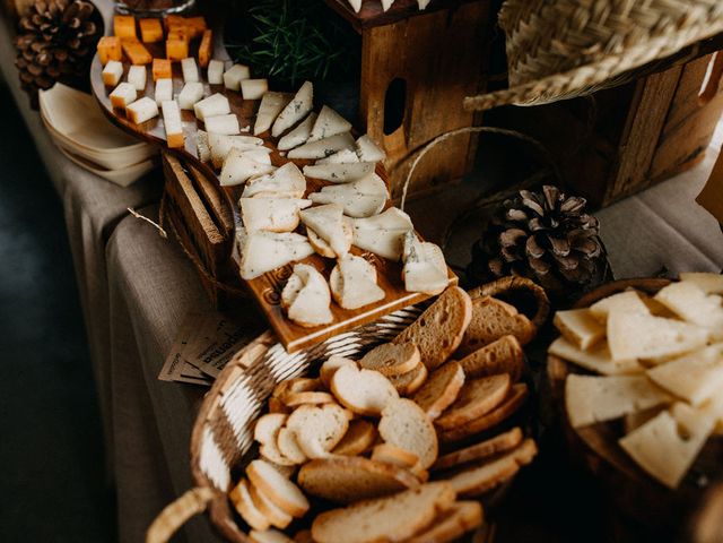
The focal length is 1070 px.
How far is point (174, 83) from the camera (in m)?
1.133
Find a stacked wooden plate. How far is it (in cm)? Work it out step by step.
Position in the image: (94, 137)
Opposite edges: (40, 94), (142, 174)
Apparent size = √((142 - 40)² + (174 - 94)²) = 130 px
Real size ≈ 14.6 cm
Distance = focal length × real size / apparent size = 1070 × 14.6 / 130 = 120.2 cm
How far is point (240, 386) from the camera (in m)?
0.852
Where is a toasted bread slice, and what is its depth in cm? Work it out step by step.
Position in the image: (354, 479)
Opposite edges: (298, 479), (418, 481)
Apparent size = √((418 - 298)² + (481 - 479)²) = 120 px
Real size ≈ 9.1 cm
Distance = focal length × real size / apparent size = 1070 × 9.1 / 120 = 81.1 cm
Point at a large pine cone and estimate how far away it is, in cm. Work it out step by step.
Position in the image: (542, 243)
Opposite edges: (480, 239), (603, 248)
Apparent size = √((603 - 480)² + (248 - 239)²) = 123 px
Real size ≈ 11.0 cm
Distance = focal length × real size / apparent size = 1070 × 11.0 / 123 = 95.7 cm
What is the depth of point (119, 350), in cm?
118.8
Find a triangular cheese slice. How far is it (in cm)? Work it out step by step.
Position in the image: (609, 397)
Opposite edges: (565, 402), (668, 394)
Apparent size = √((668 - 565)² + (402 - 394)²) = 103 px
Real size ≈ 7.4 cm
Distance = focal length × real size / apparent size = 1070 × 7.4 / 103 = 76.9 cm
